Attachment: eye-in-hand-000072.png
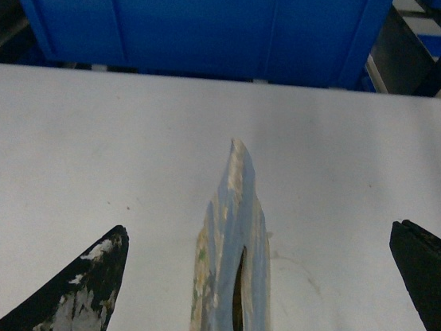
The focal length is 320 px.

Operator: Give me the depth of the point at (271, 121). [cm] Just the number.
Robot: 32.7
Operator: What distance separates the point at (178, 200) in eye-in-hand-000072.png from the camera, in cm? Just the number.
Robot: 27.5
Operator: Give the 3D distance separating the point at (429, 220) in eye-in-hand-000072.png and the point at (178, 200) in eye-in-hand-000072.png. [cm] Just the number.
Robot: 21.8
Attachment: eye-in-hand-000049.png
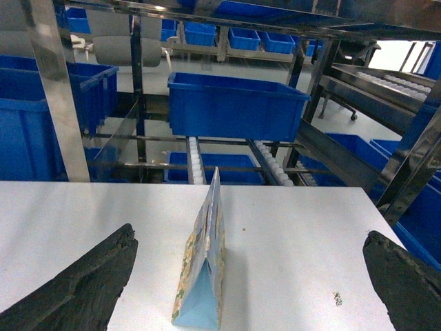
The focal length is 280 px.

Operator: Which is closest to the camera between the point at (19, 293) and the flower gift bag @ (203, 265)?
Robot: flower gift bag @ (203, 265)
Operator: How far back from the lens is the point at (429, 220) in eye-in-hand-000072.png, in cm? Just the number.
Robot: 27.1
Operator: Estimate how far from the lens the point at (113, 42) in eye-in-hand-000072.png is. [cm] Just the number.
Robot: 40.4
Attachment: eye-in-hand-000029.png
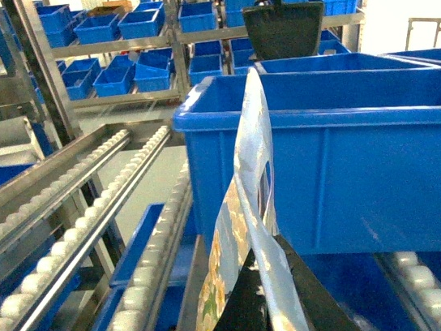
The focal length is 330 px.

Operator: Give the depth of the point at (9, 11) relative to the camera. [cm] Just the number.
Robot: 84.2
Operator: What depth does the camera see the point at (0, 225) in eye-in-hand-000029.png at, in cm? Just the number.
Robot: 60.1
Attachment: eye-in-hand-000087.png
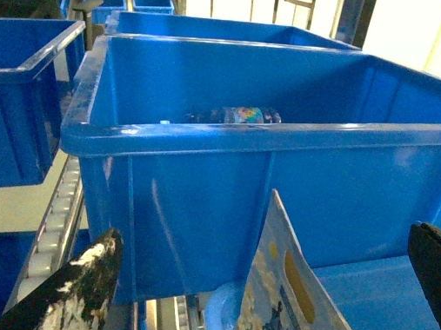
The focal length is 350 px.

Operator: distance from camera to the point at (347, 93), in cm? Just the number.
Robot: 64.6
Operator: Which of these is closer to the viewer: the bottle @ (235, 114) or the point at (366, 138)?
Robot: point at (366, 138)
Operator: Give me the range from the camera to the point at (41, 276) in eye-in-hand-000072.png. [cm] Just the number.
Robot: 23.8
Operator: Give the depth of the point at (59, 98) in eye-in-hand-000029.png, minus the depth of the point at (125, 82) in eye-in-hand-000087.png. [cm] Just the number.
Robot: 43.6
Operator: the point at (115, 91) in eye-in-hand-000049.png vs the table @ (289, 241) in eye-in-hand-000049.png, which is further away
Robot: point at (115, 91) in eye-in-hand-000049.png
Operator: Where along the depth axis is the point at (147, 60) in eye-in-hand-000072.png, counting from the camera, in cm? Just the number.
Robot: 41.7
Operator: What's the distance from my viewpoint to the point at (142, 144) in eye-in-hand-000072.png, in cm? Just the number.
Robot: 30.9
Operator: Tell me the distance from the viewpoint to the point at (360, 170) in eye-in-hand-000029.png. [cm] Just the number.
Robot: 33.1
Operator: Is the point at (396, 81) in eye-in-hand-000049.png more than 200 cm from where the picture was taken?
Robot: no
